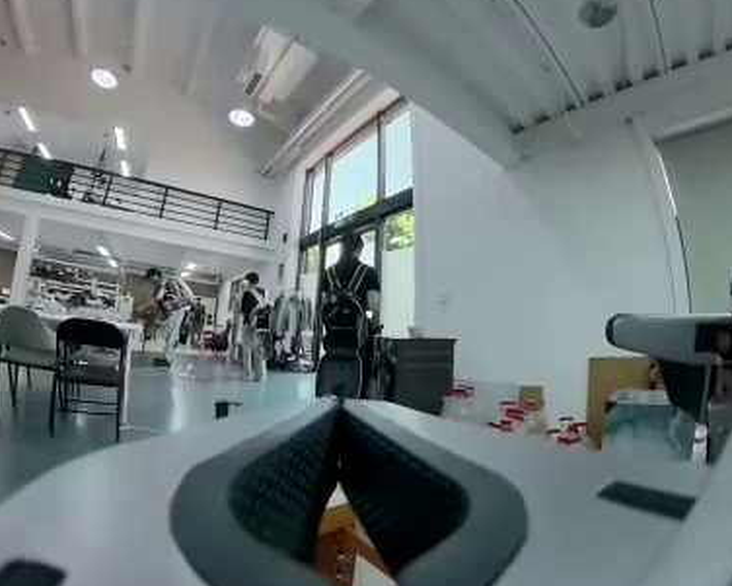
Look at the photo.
Operator: What's the range from the camera to the spot at [448, 217] (m)?
Robot: 2.91
Operator: Which one is less deep in the scene, the spot at [501, 10] or the spot at [92, 291]?
Robot: spot at [501, 10]
Operator: Could you estimate how far the spot at [423, 277] is from the camera (m)?
Robot: 3.11
